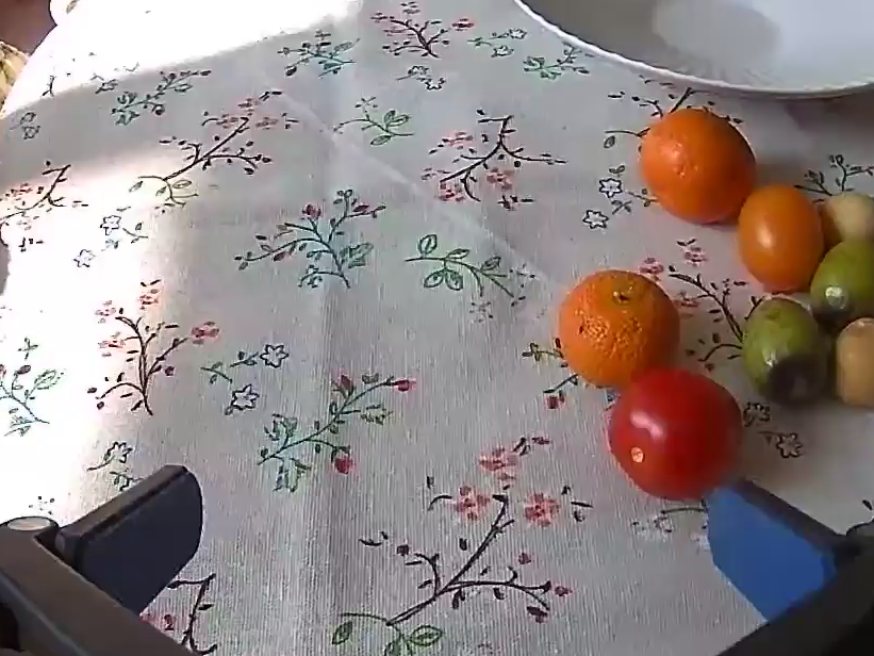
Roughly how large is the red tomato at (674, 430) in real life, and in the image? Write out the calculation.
Physical size ≈ 3.4 cm
Edges: (662, 498), (685, 371)
Size in pixels = √((685 − 662)² + (498 − 371)²) = 129 px
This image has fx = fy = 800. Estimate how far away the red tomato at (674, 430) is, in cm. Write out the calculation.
Depth = focal length × physical size / size in pixels = 800 × 3.4 / 129 = 21.1 cm
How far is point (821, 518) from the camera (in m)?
0.20
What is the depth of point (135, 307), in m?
0.28
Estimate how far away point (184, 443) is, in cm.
23.6
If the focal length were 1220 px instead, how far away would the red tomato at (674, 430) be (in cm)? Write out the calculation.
Depth = focal length × physical size / size in pixels = 1220 × 3.4 / 129 = 32.2 cm
